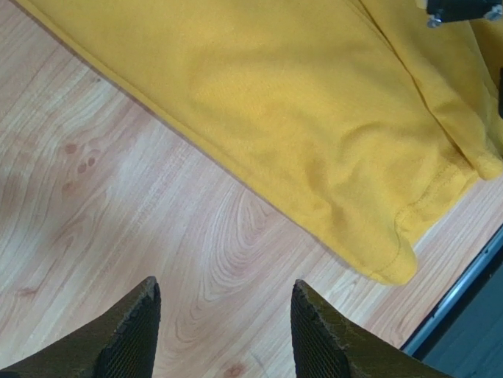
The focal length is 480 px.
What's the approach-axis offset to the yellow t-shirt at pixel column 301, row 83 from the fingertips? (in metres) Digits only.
0.140
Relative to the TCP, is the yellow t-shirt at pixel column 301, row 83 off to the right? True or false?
true
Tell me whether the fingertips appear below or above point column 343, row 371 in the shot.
above
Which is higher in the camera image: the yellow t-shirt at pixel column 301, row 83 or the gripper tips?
the yellow t-shirt at pixel column 301, row 83
